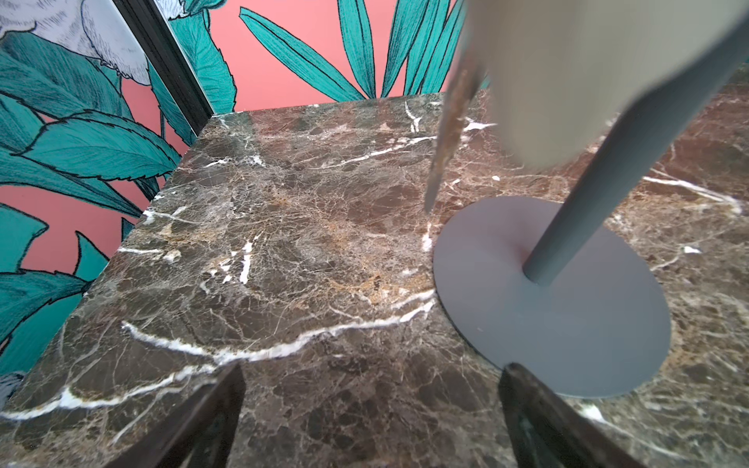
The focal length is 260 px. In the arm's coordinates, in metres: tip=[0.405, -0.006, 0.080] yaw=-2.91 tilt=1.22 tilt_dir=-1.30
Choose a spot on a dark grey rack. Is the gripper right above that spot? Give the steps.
Dark grey rack: at (551, 299)
Going straight down, the gripper lands at: (380, 412)
Offset right in the picture ≈ 0.111 m
Offset up in the picture ≈ 0.054 m
Picture right, in the arm's axes = (cos(yaw), sin(yaw)) = (cos(-2.91), sin(-2.91)) = (-0.973, -0.230)
Picture up, in the arm's axes = (-sin(yaw), cos(yaw)) = (0.230, -0.973)
Move = offset right × picture right + offset up × picture up = 0.111 × (-0.973, -0.230) + 0.054 × (0.230, -0.973) = (-0.096, -0.078) m
New position = tip + move = (0.405, -0.006) + (-0.096, -0.078) = (0.309, -0.084) m
Distance to move = √((-0.096)² + (-0.078)²) = 0.124 m
Lined up (within 0.02 m)? 0.124 ≥ 0.02, so no
